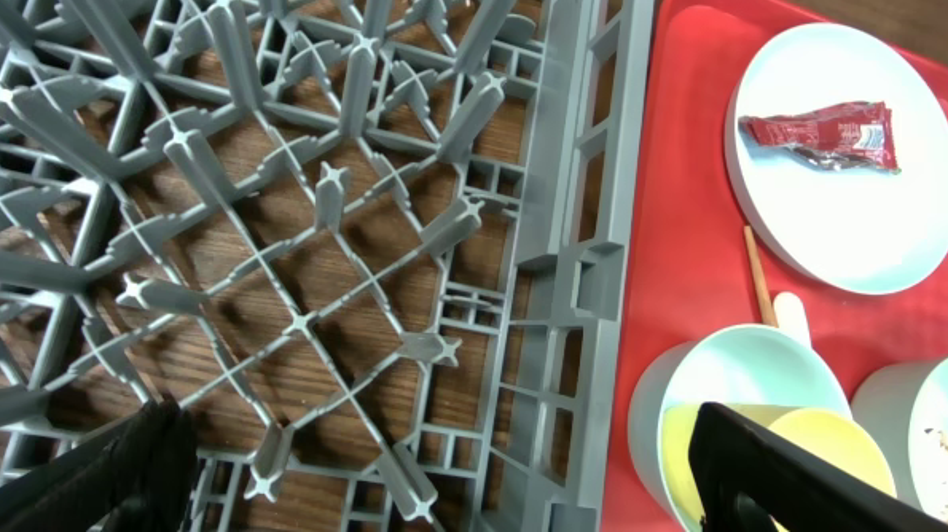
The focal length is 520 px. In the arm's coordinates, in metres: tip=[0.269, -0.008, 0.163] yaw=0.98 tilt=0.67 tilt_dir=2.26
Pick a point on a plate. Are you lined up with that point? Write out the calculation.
Plate: at (854, 223)
Spot straight below the gripper: (367, 375)
Gap right in the picture ≈ 0.325 m
Gap up in the picture ≈ 0.097 m
Picture right, in the arm's axes = (cos(yaw), sin(yaw)) = (cos(0.98), sin(0.98)) = (0.557, 0.830)
Picture up, in the arm's axes = (-sin(yaw), cos(yaw)) = (-0.830, 0.557)
Move = gap right × picture right + gap up × picture up = 0.325 × (0.557, 0.830) + 0.097 × (-0.830, 0.557) = (0.101, 0.324) m
Goal = tip + move = (0.269, -0.008) + (0.101, 0.324) = (0.370, 0.316) m
Distance to move = √(0.101² + 0.324²) = 0.339 m
Lined up (within 0.02 m)? 0.339 ≥ 0.02, so no
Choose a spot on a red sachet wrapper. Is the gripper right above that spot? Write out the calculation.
Red sachet wrapper: at (837, 136)
Spot straight below the gripper: (367, 375)
Gap right in the picture ≈ 0.302 m
Gap up in the picture ≈ 0.152 m
Picture right, in the arm's axes = (cos(yaw), sin(yaw)) = (cos(0.98), sin(0.98)) = (0.557, 0.830)
Picture up, in the arm's axes = (-sin(yaw), cos(yaw)) = (-0.830, 0.557)
Move = gap right × picture right + gap up × picture up = 0.302 × (0.557, 0.830) + 0.152 × (-0.830, 0.557) = (0.042, 0.335) m
Goal = tip + move = (0.269, -0.008) + (0.042, 0.335) = (0.311, 0.327) m
Distance to move = √(0.042² + 0.335²) = 0.338 m
Lined up (within 0.02 m)? 0.338 ≥ 0.02, so no
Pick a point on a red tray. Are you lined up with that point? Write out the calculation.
Red tray: at (720, 19)
Spot straight below the gripper: (367, 375)
Gap right in the picture ≈ 0.234 m
Gap up in the picture ≈ 0.235 m
Picture right, in the arm's axes = (cos(yaw), sin(yaw)) = (cos(0.98), sin(0.98)) = (0.557, 0.830)
Picture up, in the arm's axes = (-sin(yaw), cos(yaw)) = (-0.830, 0.557)
Move = gap right × picture right + gap up × picture up = 0.234 × (0.557, 0.830) + 0.235 × (-0.830, 0.557) = (-0.065, 0.325) m
Goal = tip + move = (0.269, -0.008) + (-0.065, 0.325) = (0.204, 0.317) m
Distance to move = √((-0.065)² + 0.325²) = 0.331 m
Lined up (within 0.02 m)? 0.331 ≥ 0.02, so no
